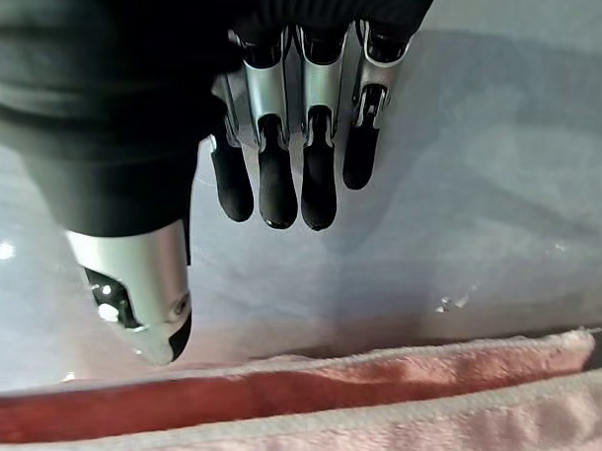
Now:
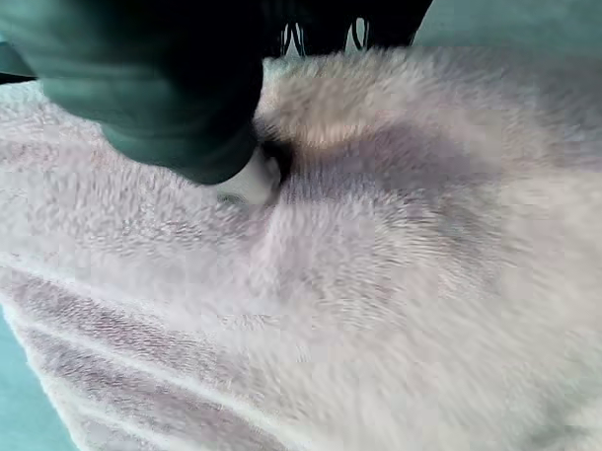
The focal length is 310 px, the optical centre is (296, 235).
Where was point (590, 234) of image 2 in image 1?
out of view
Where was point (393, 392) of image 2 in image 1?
out of view
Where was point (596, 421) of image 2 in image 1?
out of view
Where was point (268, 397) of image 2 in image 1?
out of view
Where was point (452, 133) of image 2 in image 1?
out of view
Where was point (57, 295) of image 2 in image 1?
out of view
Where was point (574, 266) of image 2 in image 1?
out of view
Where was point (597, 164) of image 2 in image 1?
out of view
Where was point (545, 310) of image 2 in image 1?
out of view
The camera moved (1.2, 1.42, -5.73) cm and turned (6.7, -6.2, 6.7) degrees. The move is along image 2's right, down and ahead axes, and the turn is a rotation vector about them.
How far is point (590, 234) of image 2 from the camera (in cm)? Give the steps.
Same point in image 1: out of view, so can't triangulate
Depth by eye ≈ 9.2 cm
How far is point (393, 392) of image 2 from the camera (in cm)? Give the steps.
Same point in image 1: out of view, so can't triangulate
Depth by eye ≈ 9.7 cm
